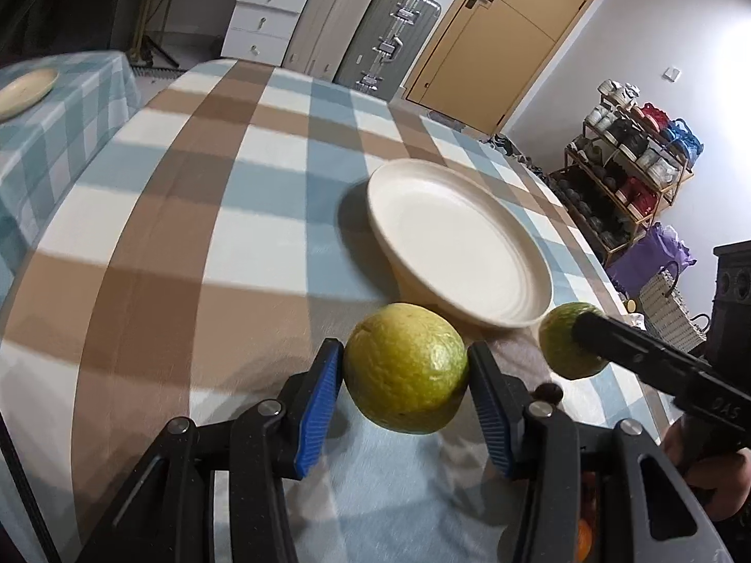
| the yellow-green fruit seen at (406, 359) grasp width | 46 mm |
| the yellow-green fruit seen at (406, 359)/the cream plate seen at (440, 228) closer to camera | the yellow-green fruit |
